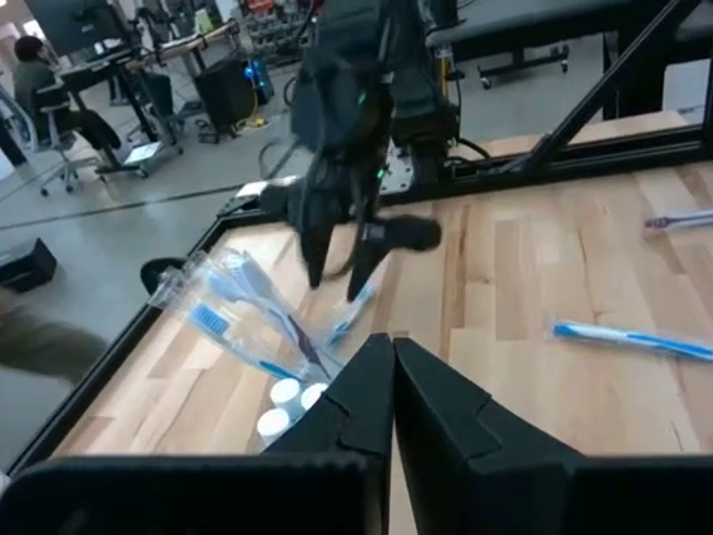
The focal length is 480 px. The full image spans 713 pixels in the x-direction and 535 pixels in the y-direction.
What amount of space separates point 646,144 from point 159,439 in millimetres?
700

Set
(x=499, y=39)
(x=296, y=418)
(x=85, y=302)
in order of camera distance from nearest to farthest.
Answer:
(x=296, y=418), (x=499, y=39), (x=85, y=302)

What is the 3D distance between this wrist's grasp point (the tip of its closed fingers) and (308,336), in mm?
274

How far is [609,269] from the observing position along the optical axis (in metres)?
0.496

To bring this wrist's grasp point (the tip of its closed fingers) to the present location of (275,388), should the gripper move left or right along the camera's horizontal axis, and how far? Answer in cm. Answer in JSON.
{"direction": "left", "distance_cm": 6.7}

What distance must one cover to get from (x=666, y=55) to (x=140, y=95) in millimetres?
4545

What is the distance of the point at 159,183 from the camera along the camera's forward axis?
3.888 metres

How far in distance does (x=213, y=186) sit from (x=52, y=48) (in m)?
1.708

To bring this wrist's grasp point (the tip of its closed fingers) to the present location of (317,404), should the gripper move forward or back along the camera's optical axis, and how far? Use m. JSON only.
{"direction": "back", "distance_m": 0.036}

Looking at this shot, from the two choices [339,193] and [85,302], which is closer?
[339,193]

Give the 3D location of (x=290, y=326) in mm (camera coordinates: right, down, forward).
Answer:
(-51, 45, 368)

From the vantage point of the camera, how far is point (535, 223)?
1.964ft

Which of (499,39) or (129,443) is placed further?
(499,39)

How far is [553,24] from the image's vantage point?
89.1 centimetres

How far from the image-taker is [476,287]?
52.9cm

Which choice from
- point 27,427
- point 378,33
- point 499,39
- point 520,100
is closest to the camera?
point 378,33

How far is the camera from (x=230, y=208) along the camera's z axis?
848 millimetres

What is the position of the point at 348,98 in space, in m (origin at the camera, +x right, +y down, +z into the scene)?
(-0.007, -0.132, 0.377)

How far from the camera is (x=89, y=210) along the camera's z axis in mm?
3820

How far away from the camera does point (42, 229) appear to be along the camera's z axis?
3763 mm

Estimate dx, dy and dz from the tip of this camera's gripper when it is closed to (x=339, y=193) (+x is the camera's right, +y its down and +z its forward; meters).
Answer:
(-0.023, -0.084, 0.308)

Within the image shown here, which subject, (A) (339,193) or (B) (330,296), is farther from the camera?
(B) (330,296)

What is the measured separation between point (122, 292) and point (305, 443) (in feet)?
9.227

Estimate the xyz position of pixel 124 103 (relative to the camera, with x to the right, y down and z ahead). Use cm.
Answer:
(-217.1, -153.0, 443.1)

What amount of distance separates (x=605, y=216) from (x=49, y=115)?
4.294 meters

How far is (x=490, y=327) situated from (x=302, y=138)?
25.4cm

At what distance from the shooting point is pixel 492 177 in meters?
0.683
